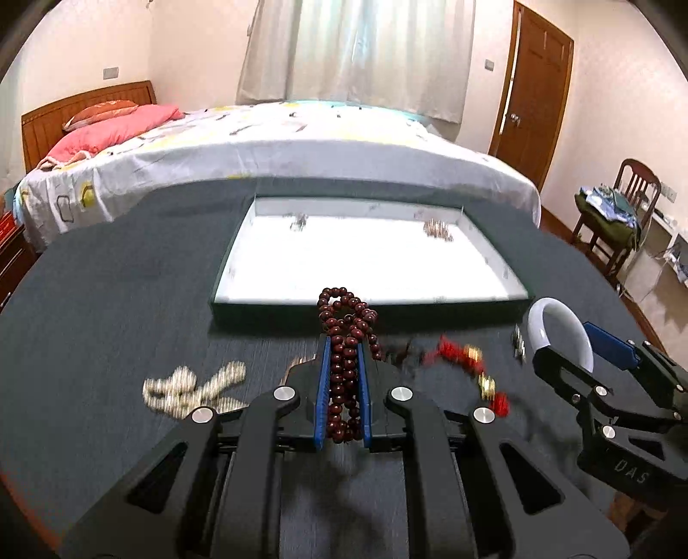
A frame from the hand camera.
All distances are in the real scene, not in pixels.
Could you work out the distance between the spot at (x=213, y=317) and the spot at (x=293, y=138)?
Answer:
About 0.480 meters.
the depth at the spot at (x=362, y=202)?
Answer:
About 0.379 meters.
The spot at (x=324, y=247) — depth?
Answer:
About 0.326 meters.
